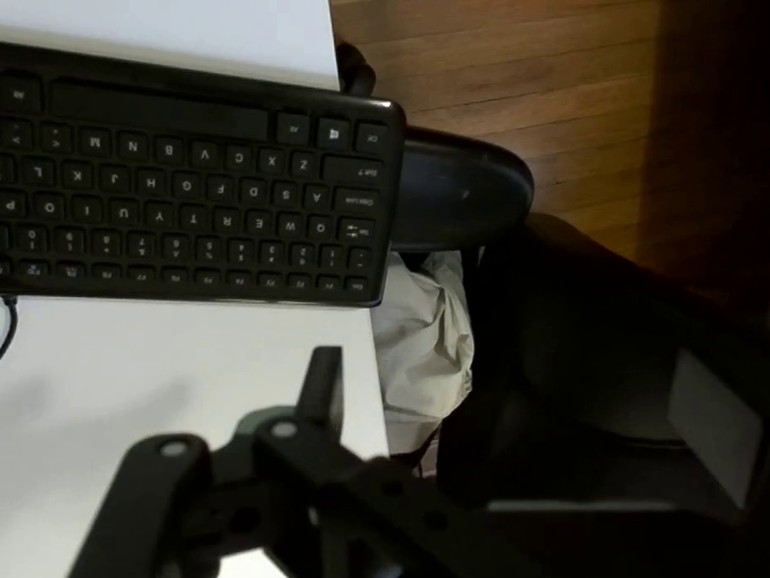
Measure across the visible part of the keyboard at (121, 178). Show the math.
Actual size ≈ 13.4 cm
Edges: (115, 296), (127, 62)
Apparent size = √((127 - 115)² + (296 - 62)²) = 234 px
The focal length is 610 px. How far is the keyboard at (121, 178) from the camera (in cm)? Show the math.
Depth = focal length · actual size / apparent size = 610 · 13.4 / 234 = 34.9 cm
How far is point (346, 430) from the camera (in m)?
0.477
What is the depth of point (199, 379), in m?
0.426
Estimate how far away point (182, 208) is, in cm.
35.9
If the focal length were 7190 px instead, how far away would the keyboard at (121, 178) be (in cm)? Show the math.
Depth = focal length · actual size / apparent size = 7190 · 13.4 / 234 = 411.7 cm
